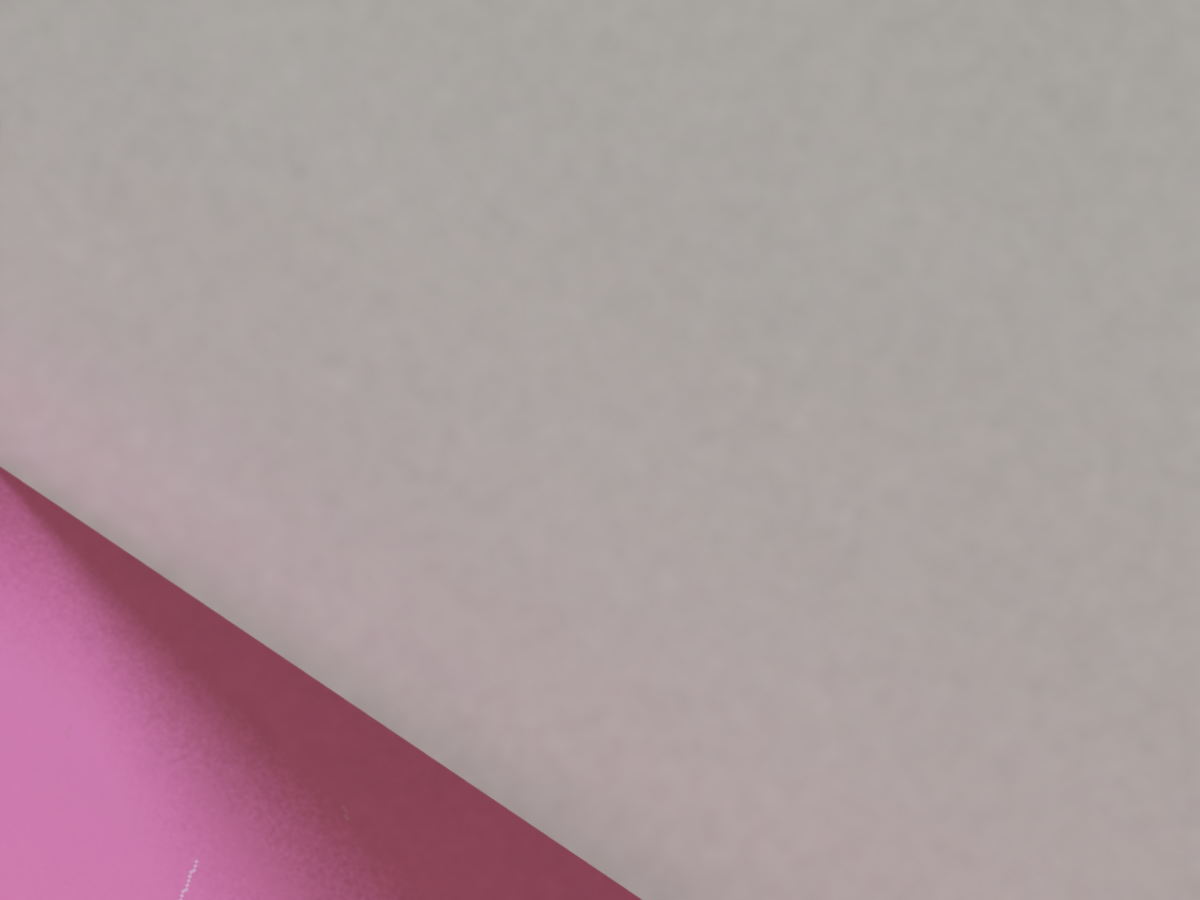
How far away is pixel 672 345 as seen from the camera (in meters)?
0.289

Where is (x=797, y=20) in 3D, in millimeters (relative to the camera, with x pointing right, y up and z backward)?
(16, 36, -240)

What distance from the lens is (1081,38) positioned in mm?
220

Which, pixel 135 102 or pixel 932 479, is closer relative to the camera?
pixel 932 479

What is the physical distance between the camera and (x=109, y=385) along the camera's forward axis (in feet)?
1.264

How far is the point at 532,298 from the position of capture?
29.9 centimetres

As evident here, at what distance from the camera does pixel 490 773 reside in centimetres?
39.9

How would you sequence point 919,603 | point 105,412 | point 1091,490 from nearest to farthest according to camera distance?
1. point 1091,490
2. point 919,603
3. point 105,412

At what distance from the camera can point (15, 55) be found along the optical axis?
0.333 meters

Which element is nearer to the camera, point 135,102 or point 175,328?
point 135,102

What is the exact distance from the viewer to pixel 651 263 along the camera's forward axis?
28.0cm

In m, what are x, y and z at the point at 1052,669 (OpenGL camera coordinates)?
(0.045, -0.022, -0.287)

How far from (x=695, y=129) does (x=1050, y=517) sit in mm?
49

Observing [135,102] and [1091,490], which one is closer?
[1091,490]

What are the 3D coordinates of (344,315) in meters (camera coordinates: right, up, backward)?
(-0.029, 0.015, -0.328)

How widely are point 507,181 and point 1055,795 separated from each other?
0.286 feet

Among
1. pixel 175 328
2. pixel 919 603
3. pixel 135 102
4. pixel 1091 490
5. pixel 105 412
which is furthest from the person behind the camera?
pixel 105 412

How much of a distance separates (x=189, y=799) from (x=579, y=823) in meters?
0.056

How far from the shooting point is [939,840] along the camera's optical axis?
1.079ft

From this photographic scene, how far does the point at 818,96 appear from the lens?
9.65 inches

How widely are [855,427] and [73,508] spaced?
0.593ft

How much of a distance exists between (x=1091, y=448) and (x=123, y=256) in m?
0.143

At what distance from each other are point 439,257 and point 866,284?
0.200 feet
